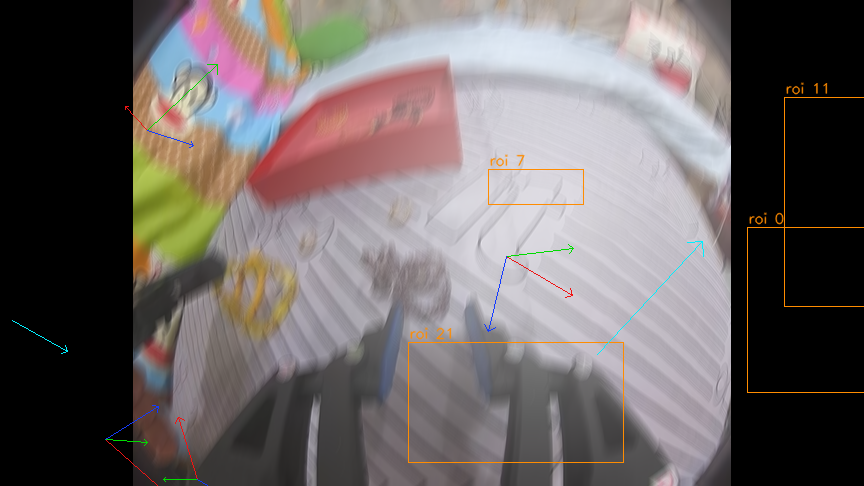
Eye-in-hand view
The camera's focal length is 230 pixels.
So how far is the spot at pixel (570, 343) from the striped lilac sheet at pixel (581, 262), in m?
approx. 0.05 m
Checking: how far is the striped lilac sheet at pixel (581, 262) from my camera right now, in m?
approx. 0.13 m
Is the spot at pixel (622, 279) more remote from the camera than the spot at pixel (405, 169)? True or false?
false
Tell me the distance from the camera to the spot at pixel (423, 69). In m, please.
approx. 0.28 m
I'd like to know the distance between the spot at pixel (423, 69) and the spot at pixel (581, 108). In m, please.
approx. 0.25 m
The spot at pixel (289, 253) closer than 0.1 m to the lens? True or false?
false
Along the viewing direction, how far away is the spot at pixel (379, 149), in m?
approx. 0.17 m
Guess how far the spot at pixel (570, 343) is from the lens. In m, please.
approx. 0.11 m
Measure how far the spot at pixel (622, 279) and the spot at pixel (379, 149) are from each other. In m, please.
approx. 0.20 m
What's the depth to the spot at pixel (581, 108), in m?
approx. 0.23 m
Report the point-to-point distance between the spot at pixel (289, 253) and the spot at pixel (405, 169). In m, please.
approx. 0.13 m
